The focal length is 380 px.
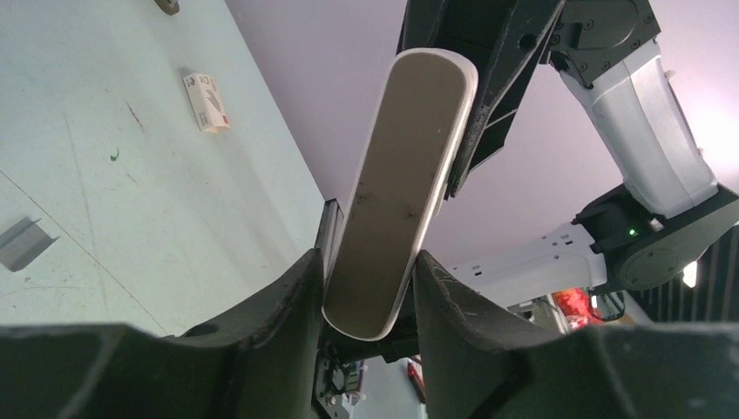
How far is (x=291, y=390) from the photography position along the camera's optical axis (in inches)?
3.17

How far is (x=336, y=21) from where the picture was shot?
58.2 centimetres

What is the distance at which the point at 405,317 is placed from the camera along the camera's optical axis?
446 mm

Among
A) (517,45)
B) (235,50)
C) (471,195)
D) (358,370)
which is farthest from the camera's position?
(471,195)

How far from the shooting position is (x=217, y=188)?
1.195 feet

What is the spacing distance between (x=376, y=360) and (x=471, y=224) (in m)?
0.322

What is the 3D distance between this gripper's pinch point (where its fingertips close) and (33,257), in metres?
0.173

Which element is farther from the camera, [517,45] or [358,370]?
[358,370]

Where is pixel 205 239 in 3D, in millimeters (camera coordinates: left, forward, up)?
(144, 323, -25)

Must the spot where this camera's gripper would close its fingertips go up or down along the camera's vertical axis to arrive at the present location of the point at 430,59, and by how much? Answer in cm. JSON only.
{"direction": "up", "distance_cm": 6.5}

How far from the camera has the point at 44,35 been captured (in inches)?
9.14

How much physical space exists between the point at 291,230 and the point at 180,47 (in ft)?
0.811

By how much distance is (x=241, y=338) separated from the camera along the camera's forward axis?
2.47 inches

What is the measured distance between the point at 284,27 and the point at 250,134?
22.3cm

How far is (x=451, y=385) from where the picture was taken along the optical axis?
7.1 centimetres

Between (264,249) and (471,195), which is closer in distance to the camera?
(264,249)

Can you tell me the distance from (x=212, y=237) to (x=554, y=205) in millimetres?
642

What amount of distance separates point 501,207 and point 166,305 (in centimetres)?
62.9

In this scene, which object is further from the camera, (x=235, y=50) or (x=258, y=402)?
(x=235, y=50)

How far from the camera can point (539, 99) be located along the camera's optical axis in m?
0.626

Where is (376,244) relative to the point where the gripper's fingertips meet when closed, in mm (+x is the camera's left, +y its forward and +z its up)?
(-3, -27, 7)

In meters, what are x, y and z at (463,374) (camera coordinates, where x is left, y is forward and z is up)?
(-0.015, 0.062, -0.027)

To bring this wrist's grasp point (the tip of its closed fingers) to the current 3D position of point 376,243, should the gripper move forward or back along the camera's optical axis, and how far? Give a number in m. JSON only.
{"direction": "back", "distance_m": 0.027}

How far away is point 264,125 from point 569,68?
383 millimetres

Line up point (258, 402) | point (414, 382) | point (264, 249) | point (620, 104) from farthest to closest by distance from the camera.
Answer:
point (414, 382) → point (264, 249) → point (620, 104) → point (258, 402)

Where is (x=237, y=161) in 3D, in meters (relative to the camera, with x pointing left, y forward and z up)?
(0.150, 0.420, 0.056)

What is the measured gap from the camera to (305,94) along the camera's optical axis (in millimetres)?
639
